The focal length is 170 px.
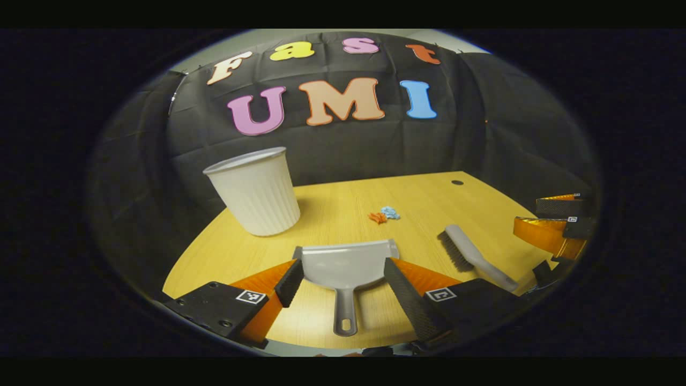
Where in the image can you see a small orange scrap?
(377,217)

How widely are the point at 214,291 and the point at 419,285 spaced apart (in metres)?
0.12

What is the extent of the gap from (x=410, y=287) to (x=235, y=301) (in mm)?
100

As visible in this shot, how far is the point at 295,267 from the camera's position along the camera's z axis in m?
0.13

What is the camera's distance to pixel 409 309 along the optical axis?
0.08m

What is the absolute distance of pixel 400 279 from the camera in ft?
0.33

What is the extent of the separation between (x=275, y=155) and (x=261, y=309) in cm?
34.2

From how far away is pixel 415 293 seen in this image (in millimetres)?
77

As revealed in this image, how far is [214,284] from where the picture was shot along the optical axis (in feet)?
0.23

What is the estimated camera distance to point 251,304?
0.196ft

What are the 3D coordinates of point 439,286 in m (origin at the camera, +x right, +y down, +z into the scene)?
(0.060, 0.063, 0.080)

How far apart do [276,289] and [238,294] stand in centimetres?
2.7

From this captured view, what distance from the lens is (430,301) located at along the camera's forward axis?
62 mm

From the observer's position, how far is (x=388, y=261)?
13.6 centimetres

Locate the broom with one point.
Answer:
[474, 257]

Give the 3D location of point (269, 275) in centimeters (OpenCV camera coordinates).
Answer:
(-5.3, 6.6, 10.5)

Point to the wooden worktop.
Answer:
[418,198]
